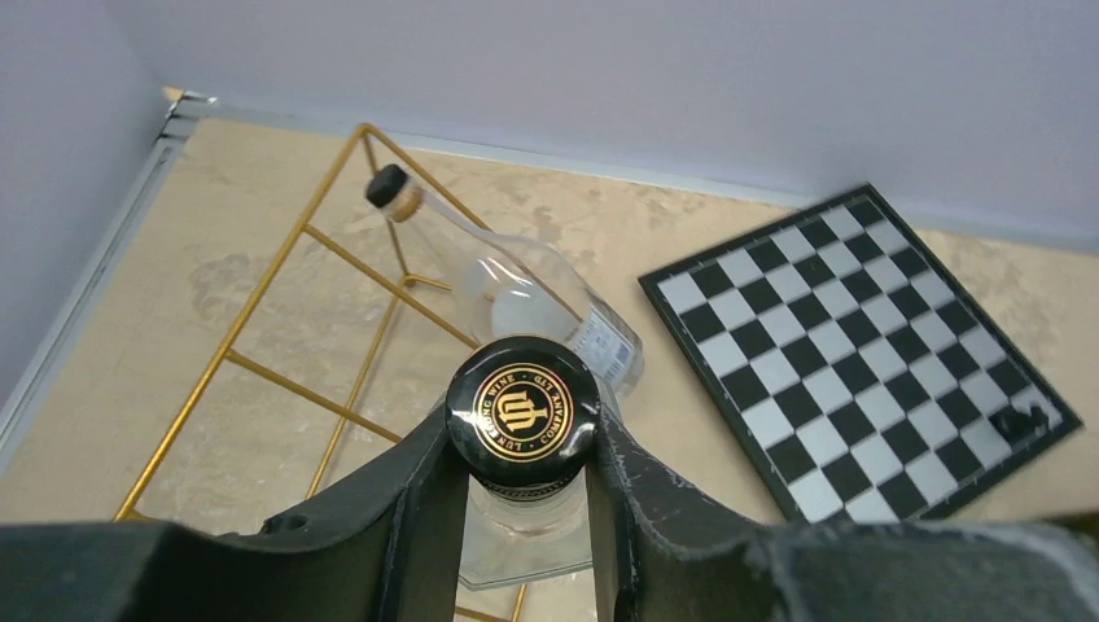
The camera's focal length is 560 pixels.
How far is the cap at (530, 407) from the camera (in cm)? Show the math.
Real size ≈ 3.2 cm
Endpoints: (470, 468), (579, 359)
Size in pixels = sqrt((579 - 470)^2 + (468 - 359)^2) = 154 px
Distance = focal length * real size / size in pixels = 560 * 3.2 / 154 = 11.6 cm
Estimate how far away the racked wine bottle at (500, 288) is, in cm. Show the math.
Real size ≈ 7.9 cm
Endpoints: (474, 338), (526, 239)
Size in pixels = sqrt((526 - 474)^2 + (338 - 239)^2) = 112 px
Distance = focal length * real size / size in pixels = 560 * 7.9 / 112 = 39.5 cm
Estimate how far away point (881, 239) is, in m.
0.601
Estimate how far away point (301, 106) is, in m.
0.621
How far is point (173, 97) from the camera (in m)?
0.633
